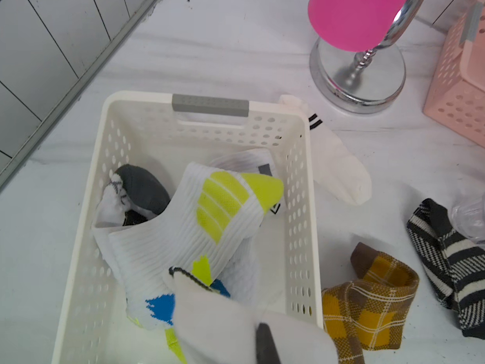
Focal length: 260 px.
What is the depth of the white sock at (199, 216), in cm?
22.1
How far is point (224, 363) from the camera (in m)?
0.07
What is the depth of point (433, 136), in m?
0.39
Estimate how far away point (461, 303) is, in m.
0.30
